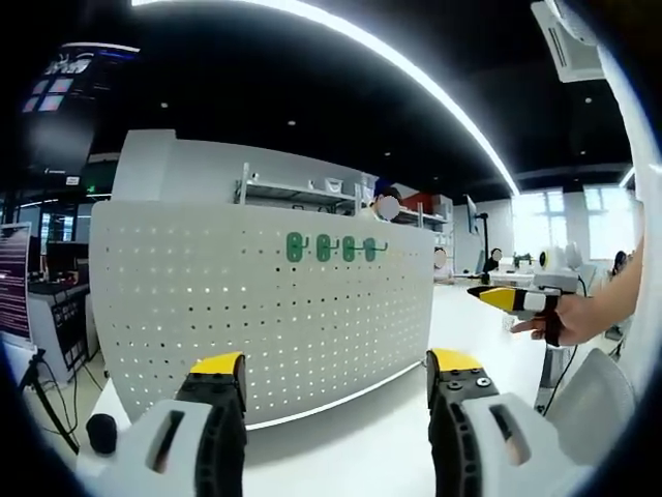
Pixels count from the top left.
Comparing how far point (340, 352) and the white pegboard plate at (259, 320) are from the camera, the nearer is the white pegboard plate at (259, 320).
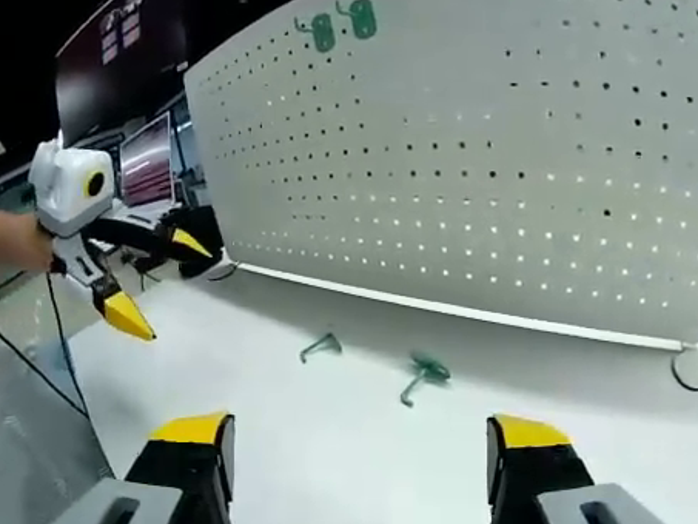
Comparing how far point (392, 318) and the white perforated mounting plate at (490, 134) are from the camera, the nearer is the white perforated mounting plate at (490, 134).
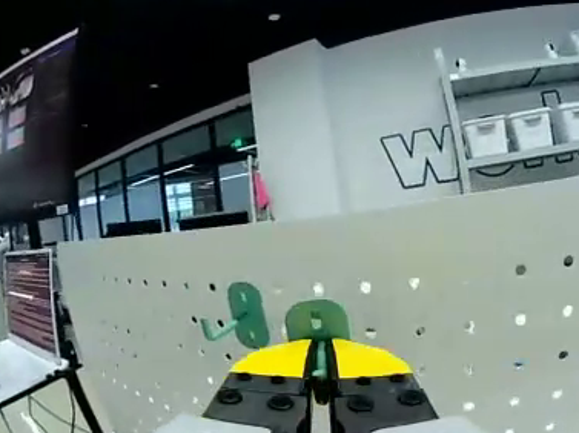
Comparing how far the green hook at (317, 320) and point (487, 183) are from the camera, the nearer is the green hook at (317, 320).
